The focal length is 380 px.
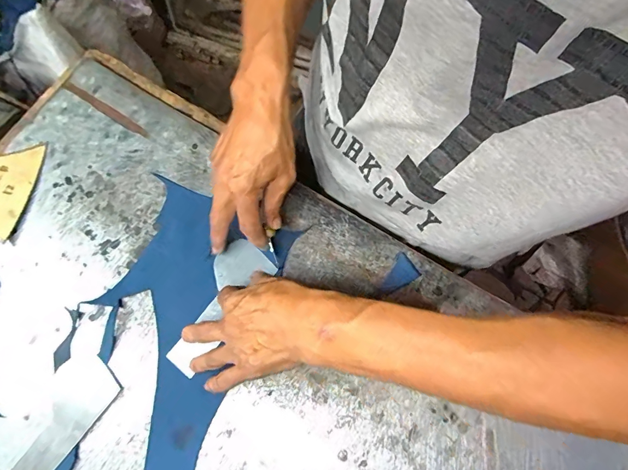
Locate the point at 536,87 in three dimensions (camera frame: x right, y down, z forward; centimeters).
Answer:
(11.9, -7.9, 20.3)

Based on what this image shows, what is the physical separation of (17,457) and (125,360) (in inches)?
4.95

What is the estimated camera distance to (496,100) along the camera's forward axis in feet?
0.741

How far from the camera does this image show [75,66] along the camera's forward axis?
19.76 inches

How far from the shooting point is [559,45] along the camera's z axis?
0.176 m

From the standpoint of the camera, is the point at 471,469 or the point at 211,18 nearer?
the point at 471,469

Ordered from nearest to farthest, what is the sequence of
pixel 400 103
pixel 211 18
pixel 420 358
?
pixel 420 358 → pixel 400 103 → pixel 211 18

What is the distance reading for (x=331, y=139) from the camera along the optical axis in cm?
37.1

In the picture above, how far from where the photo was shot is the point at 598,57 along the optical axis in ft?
0.559

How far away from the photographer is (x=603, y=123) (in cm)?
19.1

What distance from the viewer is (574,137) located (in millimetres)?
207

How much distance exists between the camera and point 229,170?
0.348m

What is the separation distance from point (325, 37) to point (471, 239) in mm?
223

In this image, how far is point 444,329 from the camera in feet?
0.777

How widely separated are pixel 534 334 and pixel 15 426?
0.471m

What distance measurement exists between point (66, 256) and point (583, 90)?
49.2 centimetres

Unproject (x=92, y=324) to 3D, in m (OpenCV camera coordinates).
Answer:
(-0.238, 0.097, 0.409)

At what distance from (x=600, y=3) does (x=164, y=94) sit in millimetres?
477

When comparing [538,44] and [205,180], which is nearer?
[538,44]

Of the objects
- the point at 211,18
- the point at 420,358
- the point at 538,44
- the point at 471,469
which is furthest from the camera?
the point at 211,18

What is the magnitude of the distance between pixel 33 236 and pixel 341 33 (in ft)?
1.343

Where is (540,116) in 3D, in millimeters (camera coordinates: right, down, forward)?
(129, -68, 217)

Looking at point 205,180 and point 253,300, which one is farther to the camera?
point 205,180
